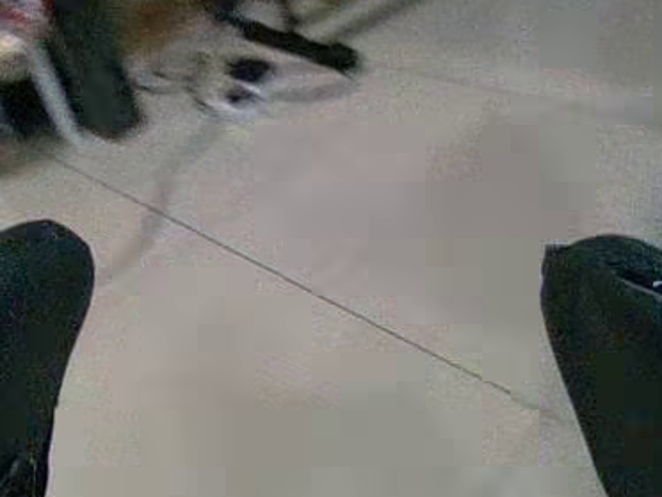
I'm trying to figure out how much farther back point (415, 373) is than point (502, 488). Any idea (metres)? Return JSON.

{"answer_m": 0.114}

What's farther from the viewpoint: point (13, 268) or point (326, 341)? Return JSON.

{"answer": "point (326, 341)"}

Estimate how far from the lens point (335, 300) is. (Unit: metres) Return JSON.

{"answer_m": 0.930}

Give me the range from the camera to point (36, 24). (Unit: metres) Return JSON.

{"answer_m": 1.118}

